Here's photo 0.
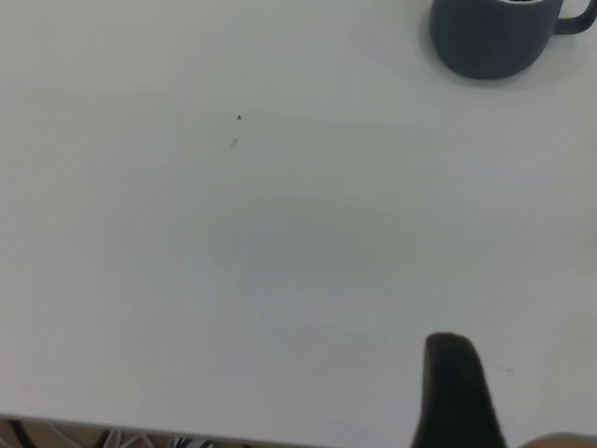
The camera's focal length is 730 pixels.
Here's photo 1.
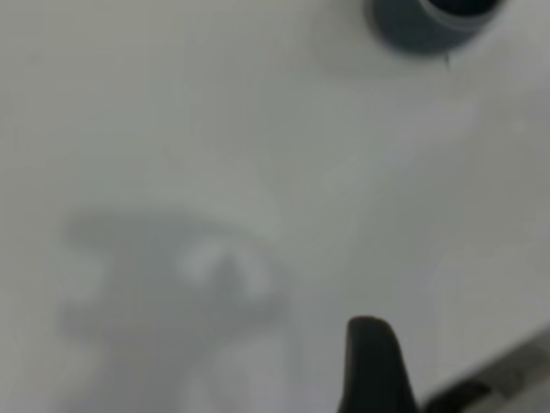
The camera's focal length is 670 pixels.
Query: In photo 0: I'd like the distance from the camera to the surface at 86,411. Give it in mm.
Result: 455 mm
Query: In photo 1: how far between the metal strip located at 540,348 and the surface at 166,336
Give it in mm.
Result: 313 mm
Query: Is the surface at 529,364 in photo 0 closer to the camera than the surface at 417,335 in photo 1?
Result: yes
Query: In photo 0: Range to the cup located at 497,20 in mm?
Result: 500 mm
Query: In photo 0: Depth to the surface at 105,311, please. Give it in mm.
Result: 480 mm
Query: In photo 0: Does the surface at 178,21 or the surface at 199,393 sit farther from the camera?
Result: the surface at 178,21
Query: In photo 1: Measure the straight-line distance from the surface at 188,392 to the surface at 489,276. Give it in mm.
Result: 264 mm
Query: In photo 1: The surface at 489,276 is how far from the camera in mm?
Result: 565 mm
